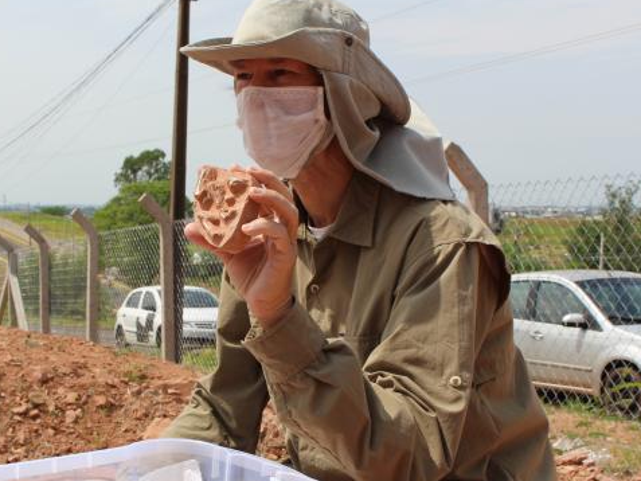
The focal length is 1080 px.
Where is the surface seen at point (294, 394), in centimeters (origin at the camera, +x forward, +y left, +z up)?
(181, 4, -26)

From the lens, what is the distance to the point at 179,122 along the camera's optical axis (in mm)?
14657

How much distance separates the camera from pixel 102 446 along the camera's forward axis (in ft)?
21.8

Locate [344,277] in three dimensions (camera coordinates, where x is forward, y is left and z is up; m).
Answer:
(2.27, -0.05, -0.08)

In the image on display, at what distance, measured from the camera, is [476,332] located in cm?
202

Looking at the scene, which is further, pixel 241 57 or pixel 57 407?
pixel 57 407

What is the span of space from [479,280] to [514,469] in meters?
0.41

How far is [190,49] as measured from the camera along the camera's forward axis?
7.62ft

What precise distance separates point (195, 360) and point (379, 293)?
23.2ft

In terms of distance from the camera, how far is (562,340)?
860 centimetres

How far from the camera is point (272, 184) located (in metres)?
1.81

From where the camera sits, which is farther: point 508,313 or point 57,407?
point 57,407

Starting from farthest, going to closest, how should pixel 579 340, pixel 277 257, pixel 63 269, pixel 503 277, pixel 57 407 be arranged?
1. pixel 63 269
2. pixel 579 340
3. pixel 57 407
4. pixel 503 277
5. pixel 277 257

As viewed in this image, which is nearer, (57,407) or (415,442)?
(415,442)

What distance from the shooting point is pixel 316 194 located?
232cm

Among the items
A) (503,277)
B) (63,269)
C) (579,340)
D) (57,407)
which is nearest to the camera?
(503,277)

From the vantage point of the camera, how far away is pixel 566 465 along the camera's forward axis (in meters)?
5.64

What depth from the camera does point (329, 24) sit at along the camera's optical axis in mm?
2199

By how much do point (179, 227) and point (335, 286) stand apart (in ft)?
22.1

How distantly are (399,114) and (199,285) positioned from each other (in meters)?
6.89

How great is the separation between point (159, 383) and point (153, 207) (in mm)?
1355

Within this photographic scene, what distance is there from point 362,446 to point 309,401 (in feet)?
0.39

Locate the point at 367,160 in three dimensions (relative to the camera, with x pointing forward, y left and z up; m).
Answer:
(2.25, -0.10, 0.17)
